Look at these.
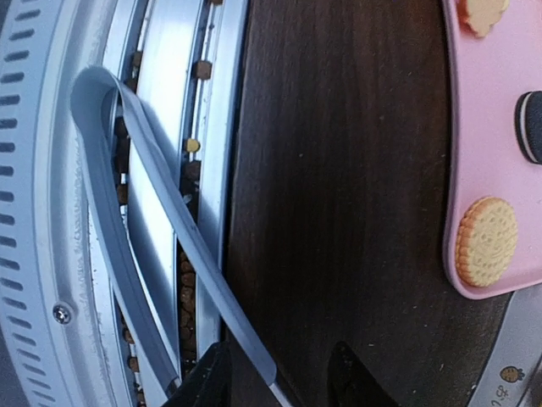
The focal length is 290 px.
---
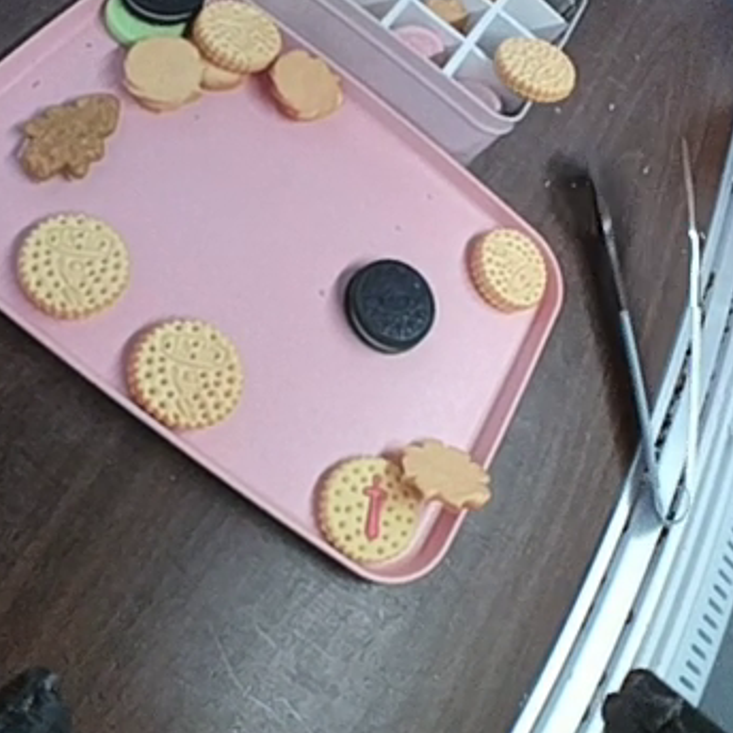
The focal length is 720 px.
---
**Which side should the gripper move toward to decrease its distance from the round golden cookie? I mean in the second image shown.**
left

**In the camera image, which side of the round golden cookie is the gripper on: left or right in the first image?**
left

